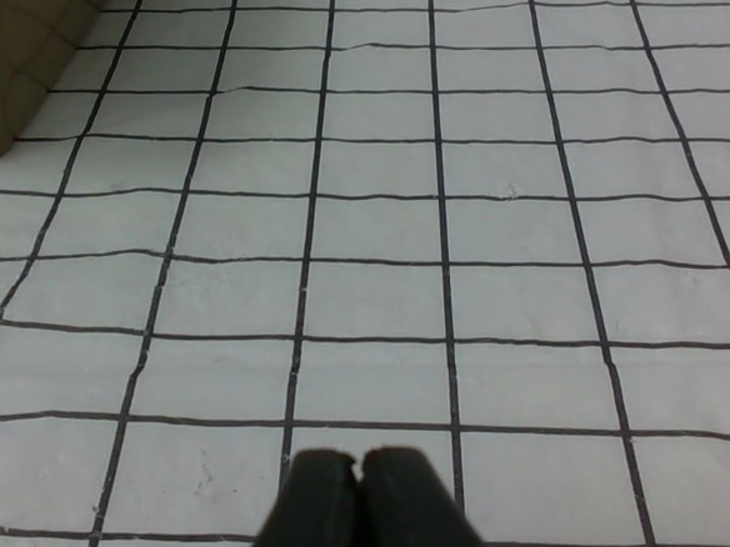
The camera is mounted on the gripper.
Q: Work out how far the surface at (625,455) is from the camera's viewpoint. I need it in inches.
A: Roughly 12.9 in.
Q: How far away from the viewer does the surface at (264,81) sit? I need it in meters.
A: Roughly 0.493 m.
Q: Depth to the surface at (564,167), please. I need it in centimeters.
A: Roughly 44.1 cm.
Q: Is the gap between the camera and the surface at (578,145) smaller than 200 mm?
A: No.
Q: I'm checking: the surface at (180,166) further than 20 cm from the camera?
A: Yes.
